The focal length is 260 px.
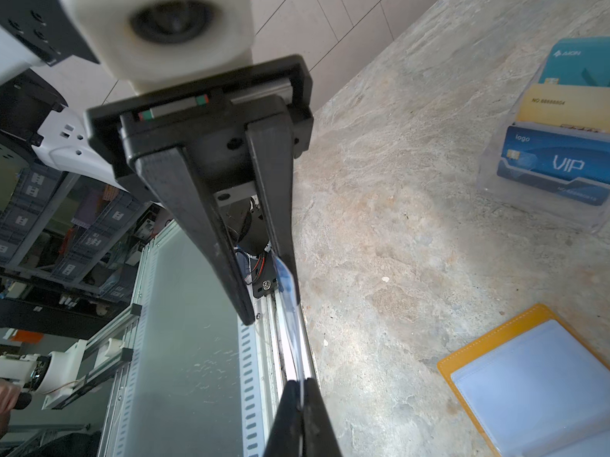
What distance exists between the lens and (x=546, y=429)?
193mm

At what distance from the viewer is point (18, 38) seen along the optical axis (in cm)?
15.5

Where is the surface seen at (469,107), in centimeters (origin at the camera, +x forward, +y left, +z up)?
(37.1, -22.1, 15.2)

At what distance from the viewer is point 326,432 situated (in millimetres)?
65

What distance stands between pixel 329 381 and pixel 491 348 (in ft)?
0.574

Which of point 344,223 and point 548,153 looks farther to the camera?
point 344,223

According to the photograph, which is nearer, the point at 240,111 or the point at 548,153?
the point at 240,111

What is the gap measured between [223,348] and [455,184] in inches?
16.66

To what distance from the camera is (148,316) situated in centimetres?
64.9

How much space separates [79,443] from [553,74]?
126.1 cm

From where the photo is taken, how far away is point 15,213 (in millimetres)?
1827

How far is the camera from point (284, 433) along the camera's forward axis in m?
0.064

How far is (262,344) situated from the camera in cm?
39.2

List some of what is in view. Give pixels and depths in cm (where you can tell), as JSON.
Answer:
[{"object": "blue VIP card", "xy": [566, 165], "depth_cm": 24.5}, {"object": "clear acrylic stand", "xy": [499, 174]}, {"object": "mustard-yellow card holder", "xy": [538, 389], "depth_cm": 20.5}, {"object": "gold card", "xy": [586, 108], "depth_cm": 23.7}]

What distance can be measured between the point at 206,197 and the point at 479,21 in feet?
1.729

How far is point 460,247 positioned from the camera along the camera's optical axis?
11.64 inches

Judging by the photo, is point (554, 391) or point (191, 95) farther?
point (554, 391)

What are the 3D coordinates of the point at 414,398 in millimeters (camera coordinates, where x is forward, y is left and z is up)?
(255, -110, -160)
